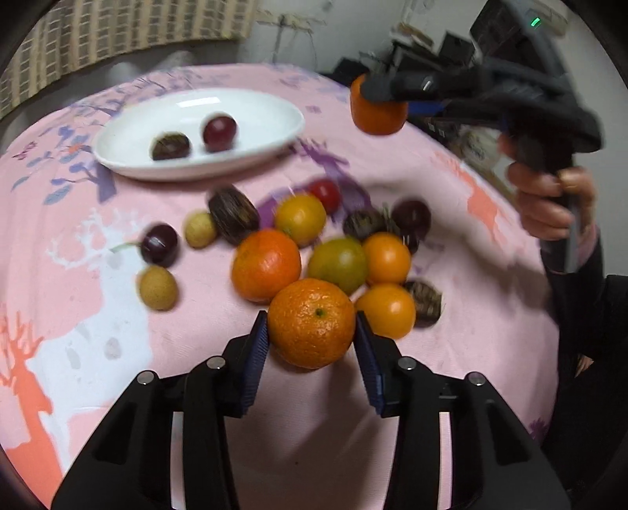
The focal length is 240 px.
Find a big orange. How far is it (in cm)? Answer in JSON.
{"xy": [310, 316], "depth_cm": 10.3}
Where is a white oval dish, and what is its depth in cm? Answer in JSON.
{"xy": [269, 122], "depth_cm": 28.5}
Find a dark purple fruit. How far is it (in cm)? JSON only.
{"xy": [160, 243], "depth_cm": 13.1}
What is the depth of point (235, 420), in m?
0.098
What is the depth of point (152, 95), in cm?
31.0
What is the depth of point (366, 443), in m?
0.102
